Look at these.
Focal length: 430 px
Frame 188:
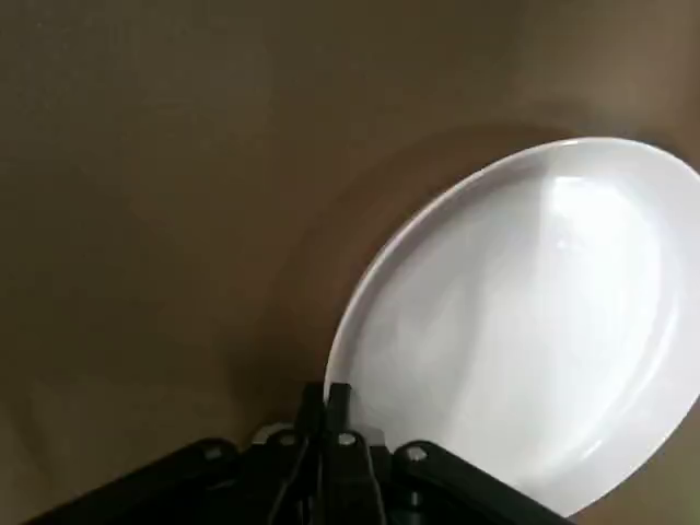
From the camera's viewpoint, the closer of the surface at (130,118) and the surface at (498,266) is the surface at (130,118).
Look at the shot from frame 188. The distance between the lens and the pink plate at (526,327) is 17.8 cm.
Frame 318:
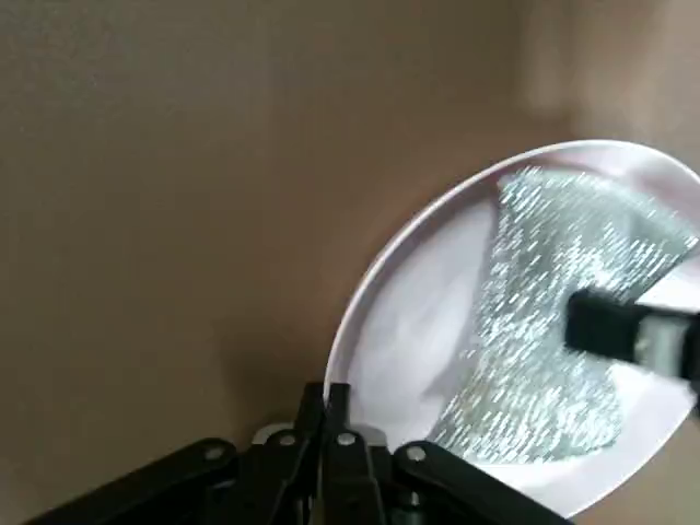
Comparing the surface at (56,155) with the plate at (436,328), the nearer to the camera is the surface at (56,155).
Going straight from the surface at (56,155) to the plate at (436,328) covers 13.8 cm.
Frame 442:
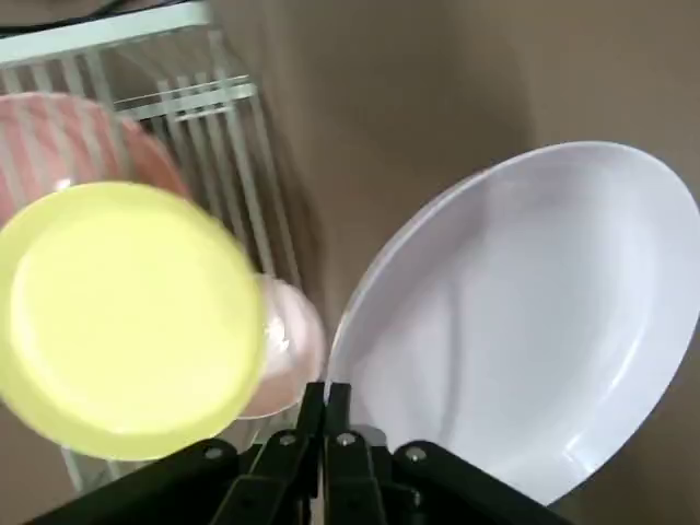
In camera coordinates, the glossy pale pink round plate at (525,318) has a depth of 18.5 cm.
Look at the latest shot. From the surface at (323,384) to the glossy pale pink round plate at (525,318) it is 9.6 cm.
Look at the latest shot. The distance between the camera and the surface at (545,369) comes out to 20.0 cm.
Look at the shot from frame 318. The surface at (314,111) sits 13.4 cm from the camera.
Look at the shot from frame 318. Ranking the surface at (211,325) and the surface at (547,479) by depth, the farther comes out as the surface at (547,479).
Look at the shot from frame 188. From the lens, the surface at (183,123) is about 12.5 cm away.
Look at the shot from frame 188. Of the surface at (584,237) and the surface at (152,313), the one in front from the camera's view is the surface at (152,313).
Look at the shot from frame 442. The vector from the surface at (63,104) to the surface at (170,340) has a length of 18.9 cm.
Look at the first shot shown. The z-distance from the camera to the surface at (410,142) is 14.6 cm.
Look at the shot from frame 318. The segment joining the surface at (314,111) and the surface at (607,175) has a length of 11.7 cm.
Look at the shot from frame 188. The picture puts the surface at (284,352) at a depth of 16.0 cm.
